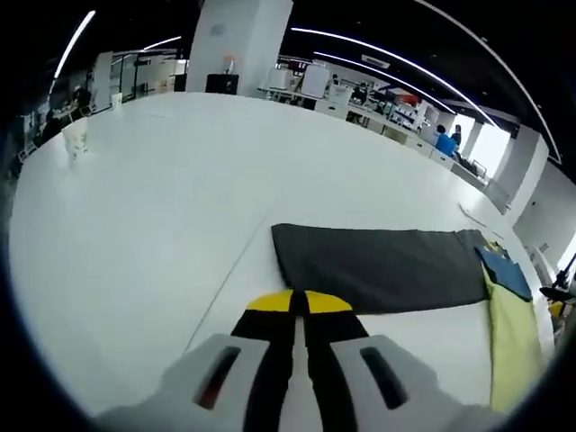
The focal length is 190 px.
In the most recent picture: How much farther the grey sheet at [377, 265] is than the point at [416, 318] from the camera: 4.5 centimetres.
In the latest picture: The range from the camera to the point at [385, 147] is 64.9 centimetres.
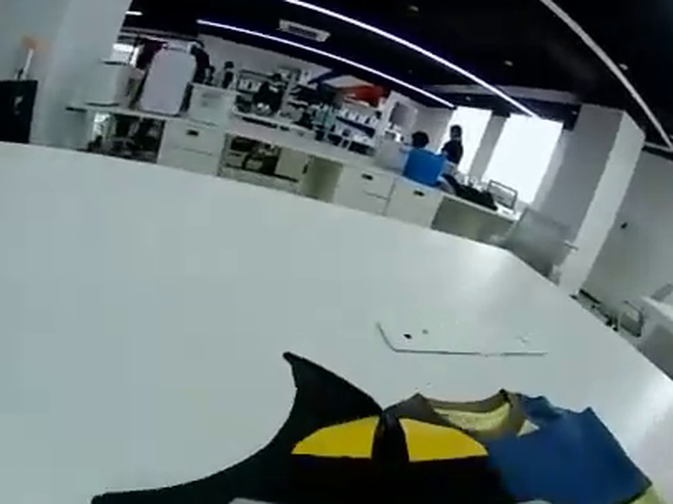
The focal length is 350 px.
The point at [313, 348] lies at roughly 33.6 centimetres from the camera.
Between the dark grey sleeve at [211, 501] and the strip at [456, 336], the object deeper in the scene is the strip.
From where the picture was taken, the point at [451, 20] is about 345.2 centimetres away.
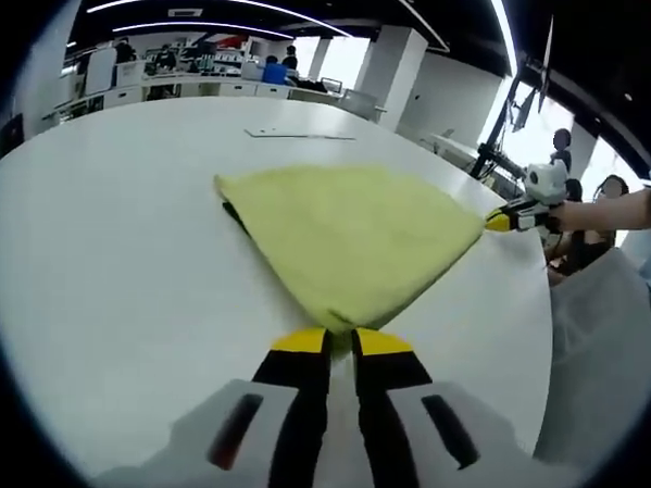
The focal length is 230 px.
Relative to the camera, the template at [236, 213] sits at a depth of 19.7 centimetres.
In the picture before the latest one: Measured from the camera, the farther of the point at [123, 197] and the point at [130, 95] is the point at [130, 95].
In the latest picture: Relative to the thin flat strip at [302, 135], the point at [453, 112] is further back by 324.7 centimetres.
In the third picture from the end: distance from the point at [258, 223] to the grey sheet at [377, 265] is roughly 13.0 centimetres
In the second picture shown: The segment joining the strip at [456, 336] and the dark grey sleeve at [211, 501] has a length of 37.0 centimetres.
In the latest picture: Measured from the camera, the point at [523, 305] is 19.7 centimetres away.
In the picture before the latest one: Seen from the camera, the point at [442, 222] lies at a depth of 271.4 centimetres.
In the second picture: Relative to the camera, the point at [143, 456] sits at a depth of 16.7 centimetres.
